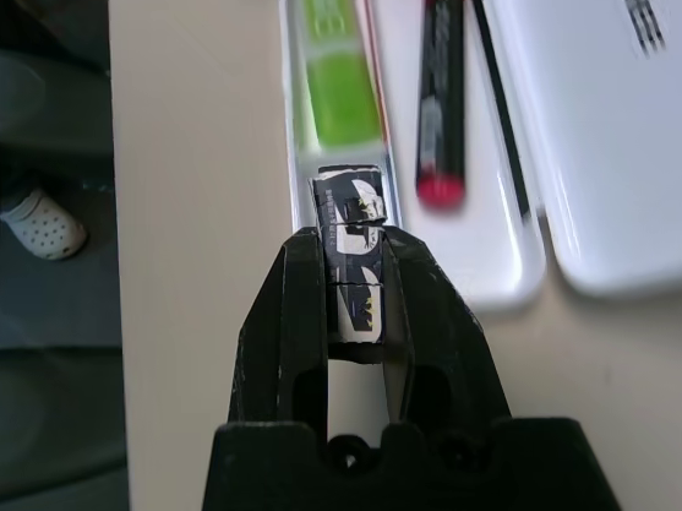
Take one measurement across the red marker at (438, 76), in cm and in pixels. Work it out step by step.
Real size ≈ 1.6 cm
Endpoints: (421, 76), (463, 76)
Size in the image = 463 - 421 = 42 px
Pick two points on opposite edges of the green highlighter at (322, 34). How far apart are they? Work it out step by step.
Real size ≈ 2.4 cm
Endpoints: (301, 39), (358, 27)
Size in the image = √((358 - 301)² + (39 - 27)²) = 58 px
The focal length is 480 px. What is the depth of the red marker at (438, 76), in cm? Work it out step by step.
Depth = focal length × real size / size in the image = 480 × 1.6 / 42 = 18.3 cm
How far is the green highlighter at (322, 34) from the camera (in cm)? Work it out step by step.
Depth = focal length × real size / size in the image = 480 × 2.4 / 58 = 19.9 cm
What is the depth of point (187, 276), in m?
0.19
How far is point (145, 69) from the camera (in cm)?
21.8
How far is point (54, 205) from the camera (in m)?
0.90
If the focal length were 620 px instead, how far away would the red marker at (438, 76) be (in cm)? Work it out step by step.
Depth = focal length × real size / size in the image = 620 × 1.6 / 42 = 23.6 cm
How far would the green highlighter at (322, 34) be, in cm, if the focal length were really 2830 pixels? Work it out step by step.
Depth = focal length × real size / size in the image = 2830 × 2.4 / 58 = 117.1 cm
